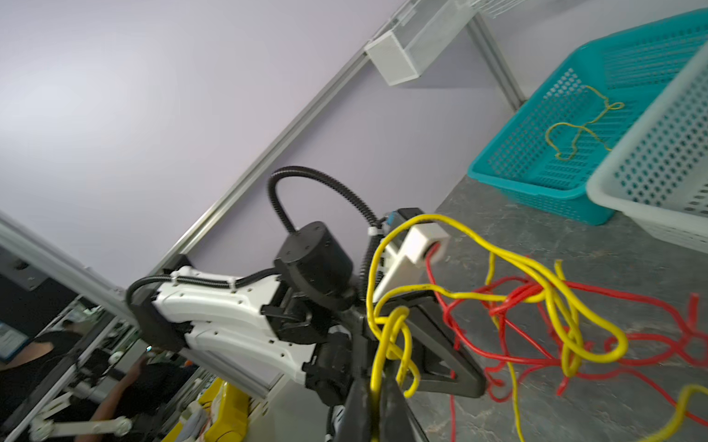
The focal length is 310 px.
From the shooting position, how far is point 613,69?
22.25 inches

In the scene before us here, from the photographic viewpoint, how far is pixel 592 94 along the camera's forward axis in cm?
60.8

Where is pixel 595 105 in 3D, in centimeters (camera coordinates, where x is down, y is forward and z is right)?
(-21.9, 60.1, 49.3)

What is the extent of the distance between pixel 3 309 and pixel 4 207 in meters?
0.219

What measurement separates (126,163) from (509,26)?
0.910m

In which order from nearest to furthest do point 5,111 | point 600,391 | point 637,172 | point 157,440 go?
point 157,440, point 600,391, point 637,172, point 5,111

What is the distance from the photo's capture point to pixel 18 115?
0.598m

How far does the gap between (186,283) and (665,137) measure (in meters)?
0.671

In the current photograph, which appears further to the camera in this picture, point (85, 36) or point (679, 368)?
point (85, 36)

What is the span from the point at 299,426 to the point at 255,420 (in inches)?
7.62

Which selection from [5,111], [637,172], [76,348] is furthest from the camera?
[76,348]

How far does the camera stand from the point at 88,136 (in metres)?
0.632

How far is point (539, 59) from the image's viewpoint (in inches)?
28.99

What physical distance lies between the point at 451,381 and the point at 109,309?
0.729 m

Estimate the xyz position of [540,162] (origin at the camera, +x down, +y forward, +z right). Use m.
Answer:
(-0.112, 0.613, 0.382)

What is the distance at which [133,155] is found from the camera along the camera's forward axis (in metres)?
0.657

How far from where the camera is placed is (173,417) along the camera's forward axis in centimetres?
8.2

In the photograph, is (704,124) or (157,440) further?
(704,124)

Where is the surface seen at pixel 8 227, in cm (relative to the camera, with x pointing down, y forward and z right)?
(1.2, 61.0, -63.1)

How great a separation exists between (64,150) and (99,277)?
0.242m

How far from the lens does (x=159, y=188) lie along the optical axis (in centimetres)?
68.1

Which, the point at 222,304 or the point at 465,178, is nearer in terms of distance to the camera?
the point at 222,304

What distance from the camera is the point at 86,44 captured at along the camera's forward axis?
604 mm
